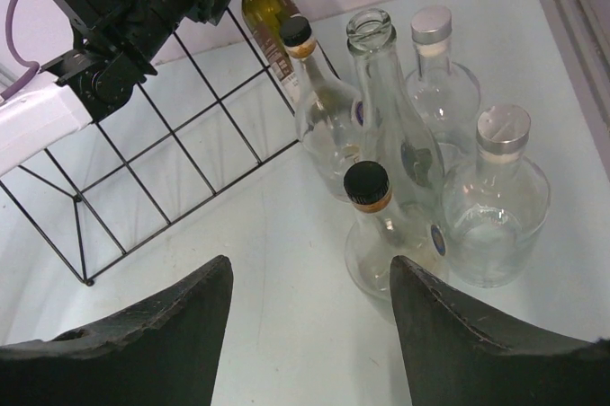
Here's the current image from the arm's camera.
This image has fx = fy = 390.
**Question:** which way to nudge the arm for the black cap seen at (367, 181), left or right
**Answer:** Right

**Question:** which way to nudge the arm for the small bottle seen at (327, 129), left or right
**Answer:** Right

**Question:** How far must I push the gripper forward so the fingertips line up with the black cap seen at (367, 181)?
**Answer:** 9.0 cm

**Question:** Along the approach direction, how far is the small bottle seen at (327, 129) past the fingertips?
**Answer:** 25.6 cm

